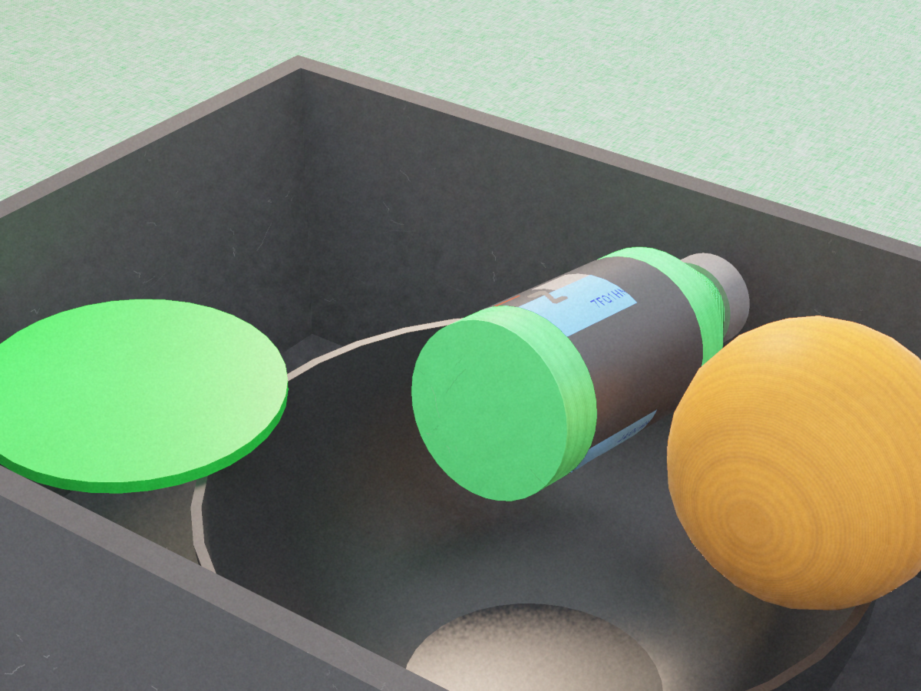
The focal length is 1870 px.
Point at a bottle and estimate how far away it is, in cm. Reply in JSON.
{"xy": [571, 367], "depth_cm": 50.0}
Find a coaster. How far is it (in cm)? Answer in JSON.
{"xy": [136, 395], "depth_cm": 56.9}
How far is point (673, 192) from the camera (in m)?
0.62
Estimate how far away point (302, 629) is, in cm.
42.8
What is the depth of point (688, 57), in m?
2.93
